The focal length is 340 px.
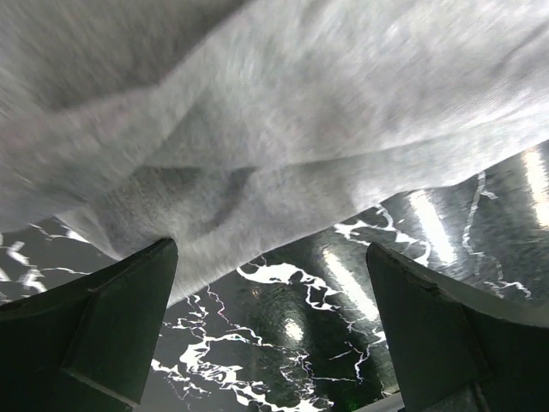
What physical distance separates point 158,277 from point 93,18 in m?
0.092

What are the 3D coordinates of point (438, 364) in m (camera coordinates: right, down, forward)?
(0.043, 0.041, 0.088)

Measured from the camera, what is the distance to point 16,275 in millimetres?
159

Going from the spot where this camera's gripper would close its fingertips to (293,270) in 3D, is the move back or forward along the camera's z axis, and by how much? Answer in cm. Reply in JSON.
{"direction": "forward", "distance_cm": 3.1}

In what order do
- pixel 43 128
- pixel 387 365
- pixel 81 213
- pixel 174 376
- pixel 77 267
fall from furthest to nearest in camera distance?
1. pixel 387 365
2. pixel 174 376
3. pixel 77 267
4. pixel 81 213
5. pixel 43 128

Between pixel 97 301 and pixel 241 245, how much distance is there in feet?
0.252

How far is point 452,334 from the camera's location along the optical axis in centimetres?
8.1

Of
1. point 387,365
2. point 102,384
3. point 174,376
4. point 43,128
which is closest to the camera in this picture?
point 102,384

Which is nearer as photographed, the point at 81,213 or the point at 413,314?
the point at 413,314

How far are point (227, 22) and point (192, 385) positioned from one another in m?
0.221

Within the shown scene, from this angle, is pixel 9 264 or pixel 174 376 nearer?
pixel 9 264

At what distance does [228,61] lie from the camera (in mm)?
111

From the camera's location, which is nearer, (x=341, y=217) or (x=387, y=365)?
(x=341, y=217)

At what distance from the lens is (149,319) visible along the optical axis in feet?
0.395

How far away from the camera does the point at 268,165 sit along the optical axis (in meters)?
0.132

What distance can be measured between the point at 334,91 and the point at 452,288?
2.96 inches

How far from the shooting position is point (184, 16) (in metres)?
0.108

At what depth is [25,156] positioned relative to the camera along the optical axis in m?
0.115

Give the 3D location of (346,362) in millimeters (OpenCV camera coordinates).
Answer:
(51, 109, 236)

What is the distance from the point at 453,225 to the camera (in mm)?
178

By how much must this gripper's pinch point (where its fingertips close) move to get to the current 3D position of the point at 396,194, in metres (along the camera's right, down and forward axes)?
(0.061, -0.026, 0.013)

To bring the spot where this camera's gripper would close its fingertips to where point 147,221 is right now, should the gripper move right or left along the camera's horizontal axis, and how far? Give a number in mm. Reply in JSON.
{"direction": "left", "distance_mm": 53}

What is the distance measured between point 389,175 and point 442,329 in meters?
0.071

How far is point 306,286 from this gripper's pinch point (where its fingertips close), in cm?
5.0

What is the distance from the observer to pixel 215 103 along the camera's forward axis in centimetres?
11.9

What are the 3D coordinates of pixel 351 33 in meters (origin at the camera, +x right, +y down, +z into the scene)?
(0.025, -0.059, 0.111)

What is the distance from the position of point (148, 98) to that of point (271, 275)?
0.351ft
